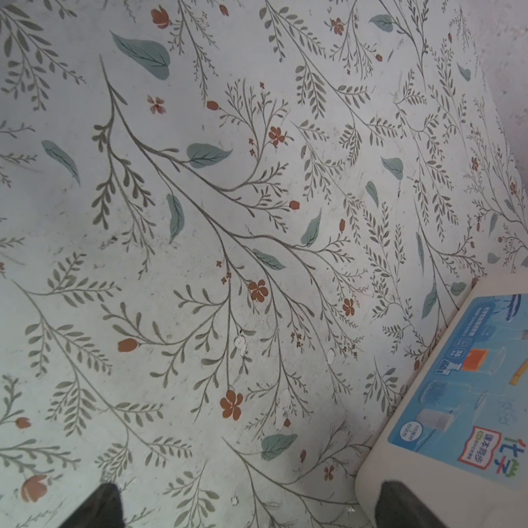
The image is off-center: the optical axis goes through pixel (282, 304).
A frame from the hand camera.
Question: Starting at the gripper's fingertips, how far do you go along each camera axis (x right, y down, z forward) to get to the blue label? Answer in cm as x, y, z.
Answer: (16.3, 2.8, 15.9)

